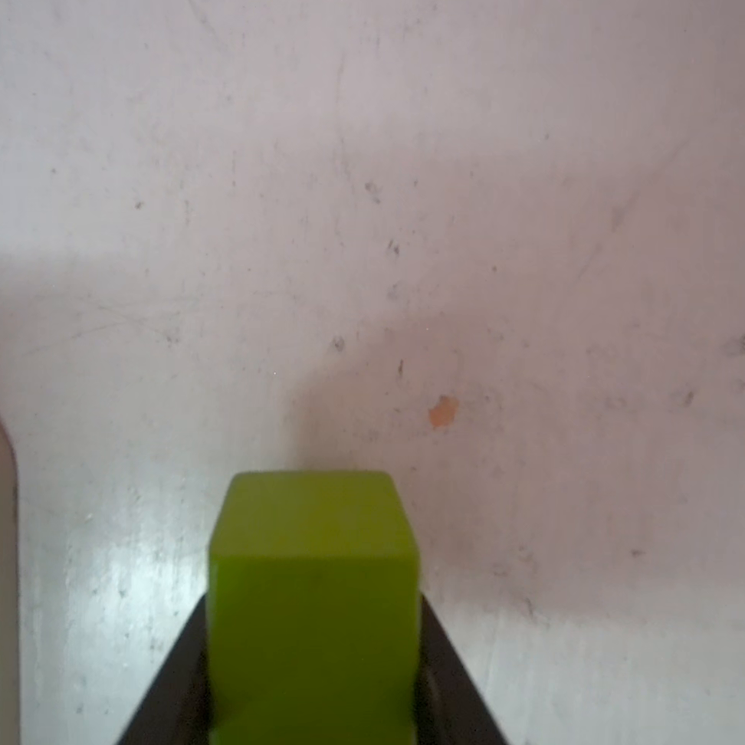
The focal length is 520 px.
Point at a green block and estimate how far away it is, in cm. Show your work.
Position in the image: (313, 549)
Endpoints: (208, 629), (418, 629)
Apparent size = 418 - 208 = 210 px
True size ≈ 3.0 cm
Distance = focal length * true size / apparent size = 520 * 3.0 / 210 = 7.4 cm
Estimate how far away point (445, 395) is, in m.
0.11
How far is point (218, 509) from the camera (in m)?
0.12
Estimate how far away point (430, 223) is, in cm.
10.9
